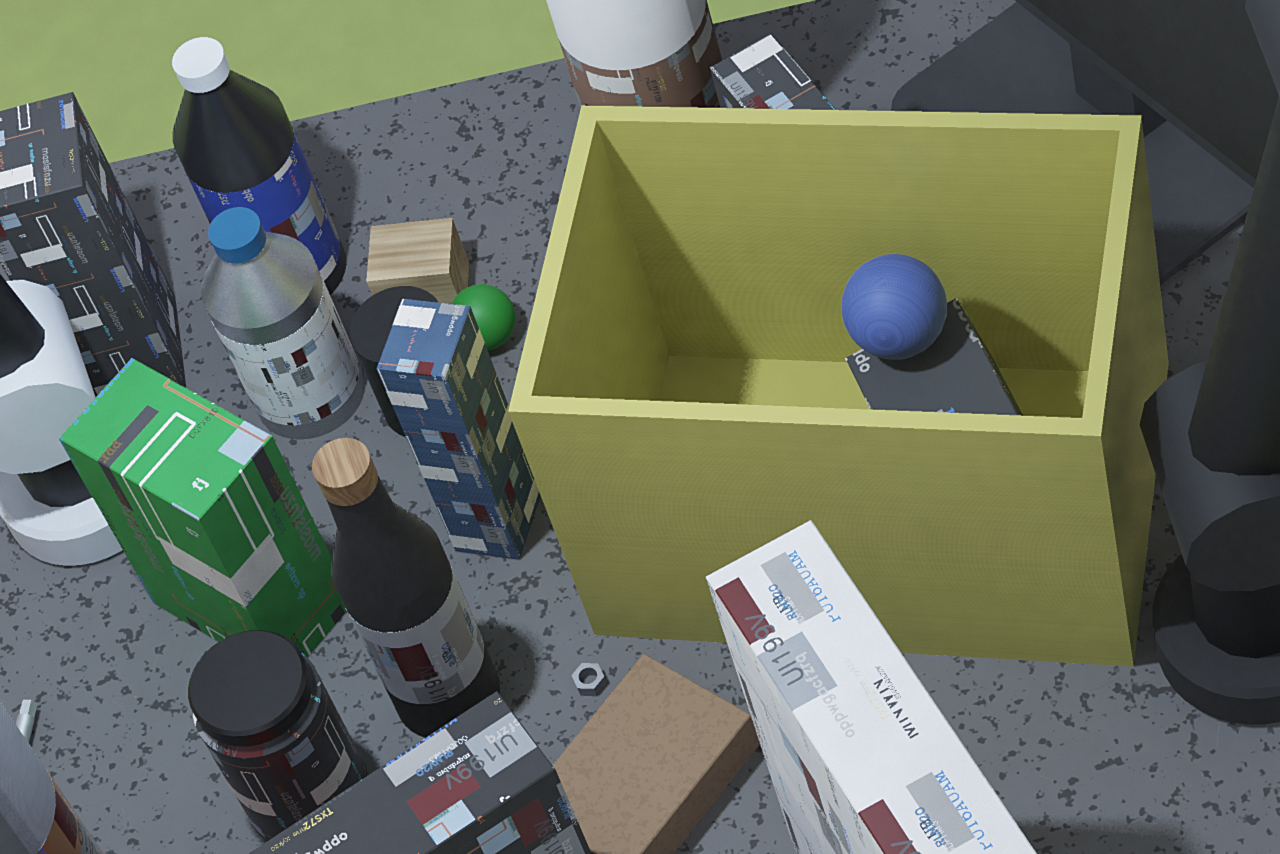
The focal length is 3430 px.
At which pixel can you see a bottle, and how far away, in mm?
[249,155], 1975 mm

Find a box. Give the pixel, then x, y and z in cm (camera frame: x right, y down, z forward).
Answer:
(83, 241), at (-31.6, -10.5, 195.0)

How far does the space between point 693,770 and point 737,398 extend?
0.262 meters

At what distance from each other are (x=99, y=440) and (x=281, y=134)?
24.3 centimetres

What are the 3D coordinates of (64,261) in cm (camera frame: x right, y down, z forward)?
(-32.9, -9.5, 196.1)

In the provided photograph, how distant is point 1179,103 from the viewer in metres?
1.923

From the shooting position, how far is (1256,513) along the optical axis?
165.4 centimetres

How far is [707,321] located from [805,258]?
92 millimetres

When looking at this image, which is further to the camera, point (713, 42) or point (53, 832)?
point (713, 42)

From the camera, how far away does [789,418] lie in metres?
1.703

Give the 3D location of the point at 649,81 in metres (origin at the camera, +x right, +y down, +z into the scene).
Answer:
(0.005, -0.196, 1.952)

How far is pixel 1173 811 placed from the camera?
1786 mm

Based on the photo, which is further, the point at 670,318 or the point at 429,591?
the point at 670,318

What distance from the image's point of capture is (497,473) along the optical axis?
74.86 inches

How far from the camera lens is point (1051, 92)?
6.765 ft

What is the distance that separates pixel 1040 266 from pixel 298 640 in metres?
0.463

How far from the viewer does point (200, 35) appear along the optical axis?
3413 millimetres

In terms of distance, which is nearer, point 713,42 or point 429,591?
point 429,591

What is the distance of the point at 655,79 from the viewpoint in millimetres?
1951
